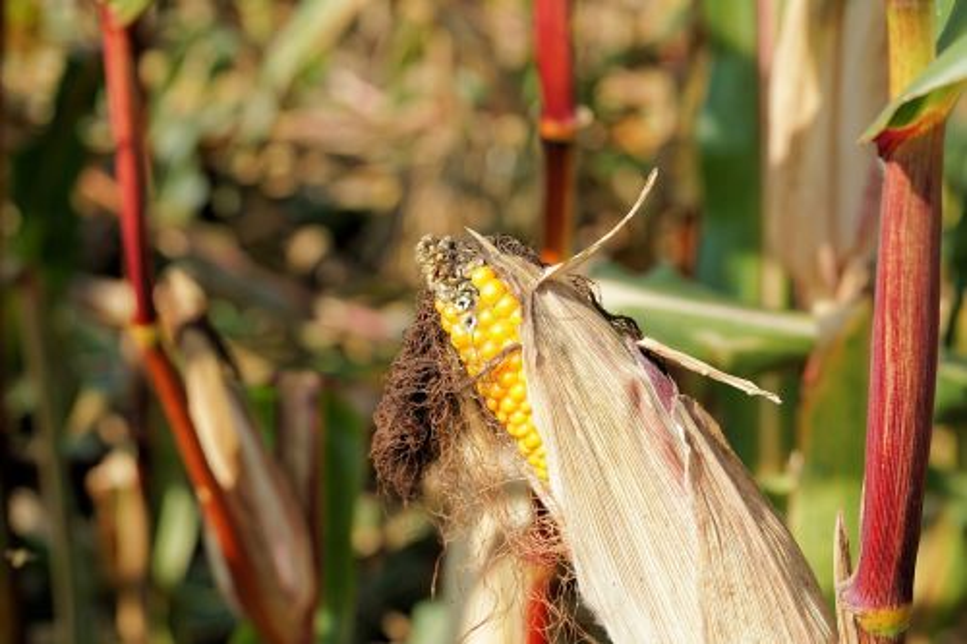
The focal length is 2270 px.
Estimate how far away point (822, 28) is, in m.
1.285
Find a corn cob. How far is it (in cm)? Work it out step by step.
Position in the image: (486, 343)
Edges: (445, 240), (544, 480)
Size in pixels = √((544 - 445)² + (480 - 240)²) = 260 px
Real size ≈ 10.4 cm
Depth = focal length · real size / size in pixels = 2270 · 10.4 / 260 = 90.8 cm
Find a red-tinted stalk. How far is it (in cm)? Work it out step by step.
Position in the image: (146, 312)
Edges: (99, 4), (273, 643)
Size in pixels = √((273 - 99)² + (643 - 4)²) = 662 px
Real size ≈ 34.6 cm
Depth = focal length · real size / size in pixels = 2270 · 34.6 / 662 = 118.6 cm
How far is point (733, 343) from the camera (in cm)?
122.7
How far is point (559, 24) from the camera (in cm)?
120.4
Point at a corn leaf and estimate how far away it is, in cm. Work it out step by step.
Position in the image: (708, 322)
Edges: (598, 283), (807, 352)
Size in pixels = √((807 - 598)² + (352 - 283)²) = 220 px
Real size ≈ 12.0 cm
Depth = focal length · real size / size in pixels = 2270 · 12.0 / 220 = 123.8 cm
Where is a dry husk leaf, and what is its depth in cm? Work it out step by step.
Position in the image: (244, 478)
Edges: (175, 273), (298, 641)
Size in pixels = √((298 - 175)² + (641 - 273)²) = 388 px
Real size ≈ 22.0 cm
Depth = focal length · real size / size in pixels = 2270 · 22.0 / 388 = 128.7 cm
